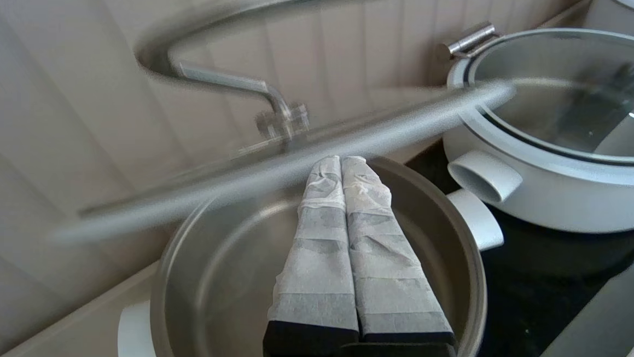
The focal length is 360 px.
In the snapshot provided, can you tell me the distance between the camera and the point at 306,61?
1.540 ft

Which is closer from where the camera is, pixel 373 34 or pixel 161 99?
pixel 161 99

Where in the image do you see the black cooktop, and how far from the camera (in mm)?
[589,293], 406 mm

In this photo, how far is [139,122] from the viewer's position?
385 millimetres

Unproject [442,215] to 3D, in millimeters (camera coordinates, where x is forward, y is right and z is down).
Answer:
(375, 132, 39)

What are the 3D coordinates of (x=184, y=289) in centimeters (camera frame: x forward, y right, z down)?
(38.5, -14.6, 12.3)

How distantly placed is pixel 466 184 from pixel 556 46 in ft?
1.05

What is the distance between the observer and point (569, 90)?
0.59 metres

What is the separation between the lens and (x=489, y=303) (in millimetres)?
414

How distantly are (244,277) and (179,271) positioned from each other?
0.09 meters

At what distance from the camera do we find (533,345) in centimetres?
37.8

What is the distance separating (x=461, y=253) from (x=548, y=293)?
157mm

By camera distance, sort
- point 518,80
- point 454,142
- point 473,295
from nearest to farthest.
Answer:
point 473,295 → point 454,142 → point 518,80

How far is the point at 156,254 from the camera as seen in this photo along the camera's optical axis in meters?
0.50

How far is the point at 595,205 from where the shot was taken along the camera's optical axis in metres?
0.40

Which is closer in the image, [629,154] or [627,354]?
[627,354]

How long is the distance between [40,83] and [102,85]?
1.90 inches

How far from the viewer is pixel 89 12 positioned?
304mm
